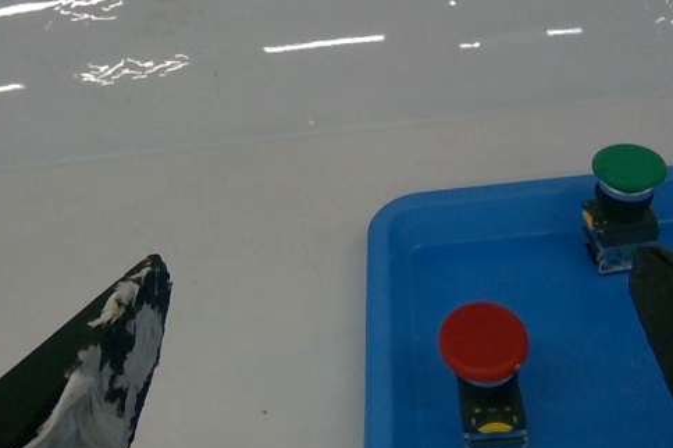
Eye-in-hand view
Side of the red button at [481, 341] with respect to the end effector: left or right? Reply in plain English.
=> To bring the tool in line with the red button at [481, 341], nudge it right.
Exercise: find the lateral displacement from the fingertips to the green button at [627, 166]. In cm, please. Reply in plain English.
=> Laterally, the green button at [627, 166] lies away from the gripper tips by 14.6 cm to the right.
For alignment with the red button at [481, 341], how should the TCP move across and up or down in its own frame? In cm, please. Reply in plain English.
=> In the tool frame, pointing the fingers straight at the red button at [481, 341] calls for a shift of 4.7 cm to the right and 12.3 cm down.
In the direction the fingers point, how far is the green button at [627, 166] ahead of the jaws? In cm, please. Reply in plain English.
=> Along the gripper's pointing direction, the green button at [627, 166] lies ahead of the fingertips by 18.4 cm.
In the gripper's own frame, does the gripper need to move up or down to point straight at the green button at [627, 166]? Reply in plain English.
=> In the gripper's own frame, the vertical direction toward the green button at [627, 166] is down.
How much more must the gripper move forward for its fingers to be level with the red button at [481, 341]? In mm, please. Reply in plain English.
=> The red button at [481, 341] lies ahead of the gripper tips, along the gripper axis, by 85 mm.
